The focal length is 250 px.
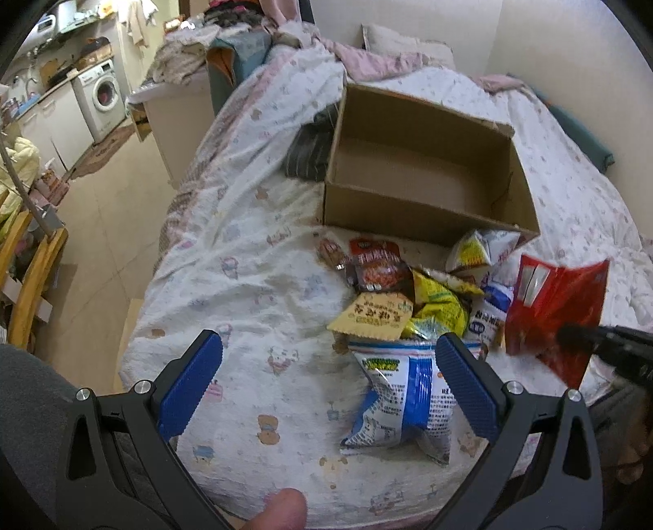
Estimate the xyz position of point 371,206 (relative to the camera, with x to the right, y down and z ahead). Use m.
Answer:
(0.045, -0.059, 0.257)

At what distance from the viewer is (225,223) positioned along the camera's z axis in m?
0.319

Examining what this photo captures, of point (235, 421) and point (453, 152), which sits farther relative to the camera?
point (453, 152)

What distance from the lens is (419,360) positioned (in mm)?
167

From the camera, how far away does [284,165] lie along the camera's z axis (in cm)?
36.8

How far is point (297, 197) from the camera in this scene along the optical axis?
0.345m

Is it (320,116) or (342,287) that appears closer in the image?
(342,287)

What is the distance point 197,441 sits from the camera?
15.4 centimetres

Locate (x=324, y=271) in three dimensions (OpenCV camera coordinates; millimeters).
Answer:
(-4, 10, 270)

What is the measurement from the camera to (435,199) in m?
0.354

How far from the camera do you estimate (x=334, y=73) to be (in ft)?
2.029

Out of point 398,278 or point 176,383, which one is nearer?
point 176,383

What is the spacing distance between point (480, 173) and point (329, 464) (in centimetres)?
48.6

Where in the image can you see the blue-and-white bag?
[402,398]

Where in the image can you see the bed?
(253, 294)

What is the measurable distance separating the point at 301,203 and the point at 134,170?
1.524m

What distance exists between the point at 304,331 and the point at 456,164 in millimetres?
379

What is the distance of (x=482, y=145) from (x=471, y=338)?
1.028 ft

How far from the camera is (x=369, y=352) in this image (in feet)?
0.607
